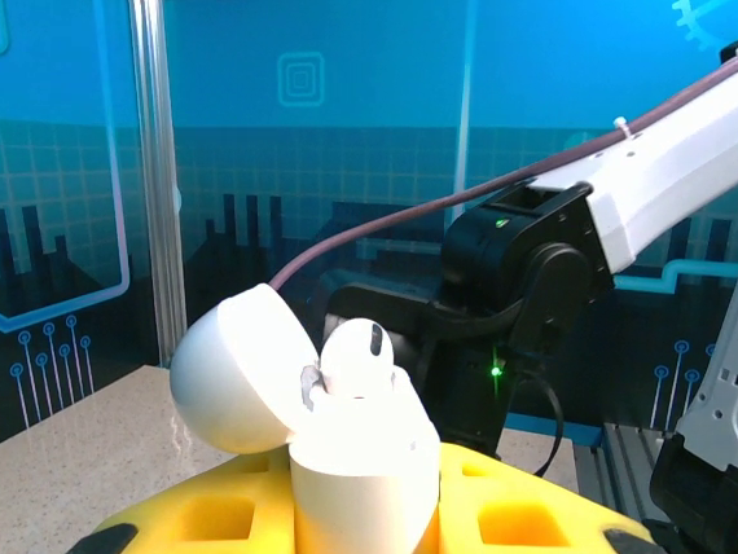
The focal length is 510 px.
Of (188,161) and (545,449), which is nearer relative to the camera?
(545,449)

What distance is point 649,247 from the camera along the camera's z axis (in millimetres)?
659

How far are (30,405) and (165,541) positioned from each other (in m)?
0.759

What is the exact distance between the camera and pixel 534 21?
640mm

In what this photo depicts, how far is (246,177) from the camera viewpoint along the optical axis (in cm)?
81.1

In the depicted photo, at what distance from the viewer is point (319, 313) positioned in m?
0.255

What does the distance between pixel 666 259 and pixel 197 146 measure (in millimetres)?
713

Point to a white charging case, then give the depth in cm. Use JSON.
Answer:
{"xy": [364, 476], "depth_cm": 6.3}

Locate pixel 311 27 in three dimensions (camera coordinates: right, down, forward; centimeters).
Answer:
(-8.3, -35.6, 72.4)

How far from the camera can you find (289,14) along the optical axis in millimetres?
730

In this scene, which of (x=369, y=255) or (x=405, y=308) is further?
(x=369, y=255)

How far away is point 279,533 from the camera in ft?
0.216

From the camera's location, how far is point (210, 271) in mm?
872

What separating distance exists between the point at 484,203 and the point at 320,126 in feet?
1.657

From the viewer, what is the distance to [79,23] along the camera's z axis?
69.2 cm

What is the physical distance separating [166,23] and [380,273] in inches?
20.24

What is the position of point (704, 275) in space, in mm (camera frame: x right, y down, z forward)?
(431, -2, 648)

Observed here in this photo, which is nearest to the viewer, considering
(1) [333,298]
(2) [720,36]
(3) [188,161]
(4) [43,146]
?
(1) [333,298]
